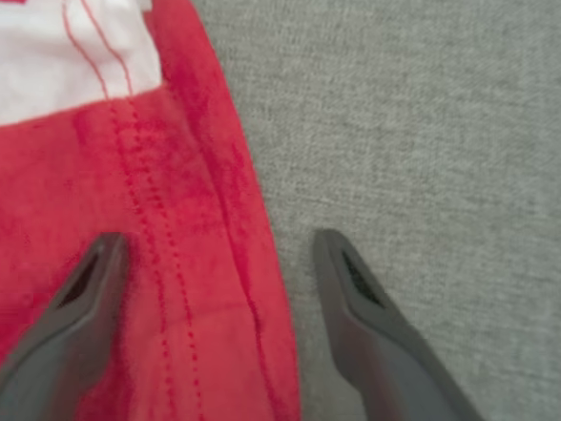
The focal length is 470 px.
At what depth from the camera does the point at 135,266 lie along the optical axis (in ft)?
0.30

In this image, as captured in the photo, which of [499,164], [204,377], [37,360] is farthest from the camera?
[499,164]

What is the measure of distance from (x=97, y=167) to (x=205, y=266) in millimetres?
32

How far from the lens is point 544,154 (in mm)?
111

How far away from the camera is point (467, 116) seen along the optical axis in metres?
0.11

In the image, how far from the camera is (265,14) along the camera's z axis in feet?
0.39

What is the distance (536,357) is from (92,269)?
87mm

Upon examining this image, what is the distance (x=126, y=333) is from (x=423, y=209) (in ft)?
0.22

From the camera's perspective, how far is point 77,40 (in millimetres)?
97

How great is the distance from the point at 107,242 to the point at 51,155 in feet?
0.08

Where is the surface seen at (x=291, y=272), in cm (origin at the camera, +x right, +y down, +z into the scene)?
(0.2, 1.3, 10.1)

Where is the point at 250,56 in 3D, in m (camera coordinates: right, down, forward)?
(-0.008, -0.037, 0.115)

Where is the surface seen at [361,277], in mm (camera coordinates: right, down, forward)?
(15, 13, 93)

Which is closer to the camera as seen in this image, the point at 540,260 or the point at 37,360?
the point at 37,360

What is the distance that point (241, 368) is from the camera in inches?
3.50

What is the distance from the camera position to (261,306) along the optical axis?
0.09m

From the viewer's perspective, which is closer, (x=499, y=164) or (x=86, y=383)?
(x=86, y=383)

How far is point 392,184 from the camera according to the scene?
107 mm

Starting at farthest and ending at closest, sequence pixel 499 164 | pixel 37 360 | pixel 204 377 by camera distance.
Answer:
1. pixel 499 164
2. pixel 204 377
3. pixel 37 360

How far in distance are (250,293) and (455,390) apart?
39 mm

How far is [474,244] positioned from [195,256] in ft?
0.19

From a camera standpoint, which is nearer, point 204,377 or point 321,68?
point 204,377

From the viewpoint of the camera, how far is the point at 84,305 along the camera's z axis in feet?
0.25
